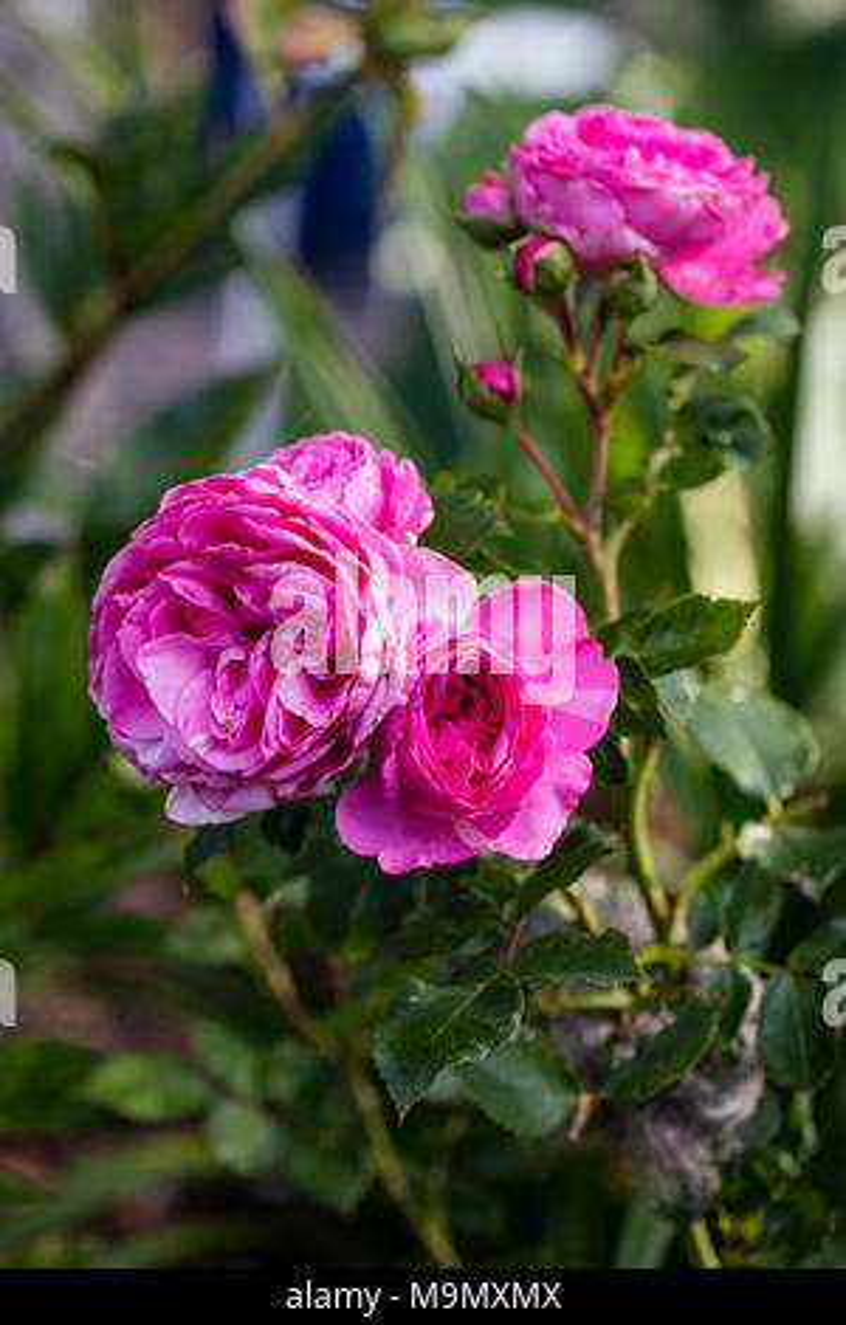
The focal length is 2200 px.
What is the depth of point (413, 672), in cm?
42.7
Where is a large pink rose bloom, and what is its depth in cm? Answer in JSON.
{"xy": [249, 641], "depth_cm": 43.0}
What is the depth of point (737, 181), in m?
0.461
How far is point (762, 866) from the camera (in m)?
0.501
